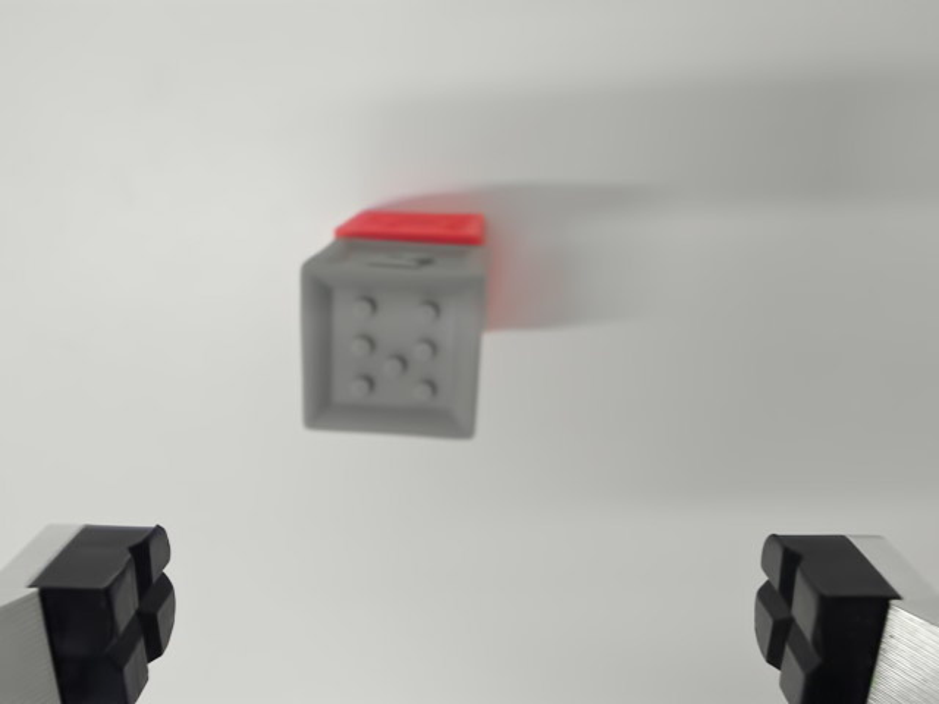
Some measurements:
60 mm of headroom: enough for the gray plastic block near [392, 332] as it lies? no
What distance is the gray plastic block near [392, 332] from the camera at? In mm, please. 234 mm
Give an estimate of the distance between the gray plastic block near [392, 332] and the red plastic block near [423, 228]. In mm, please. 87 mm
